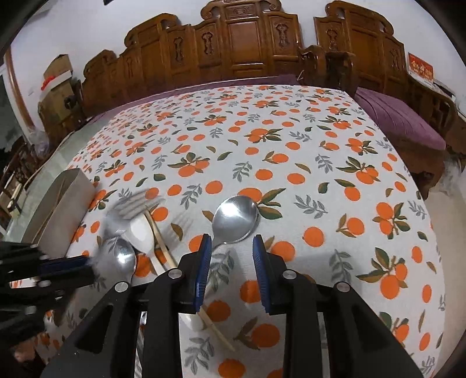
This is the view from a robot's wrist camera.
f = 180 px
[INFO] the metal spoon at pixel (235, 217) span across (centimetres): 4.6
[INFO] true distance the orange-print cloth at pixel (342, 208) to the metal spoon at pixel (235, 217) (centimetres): 11.5
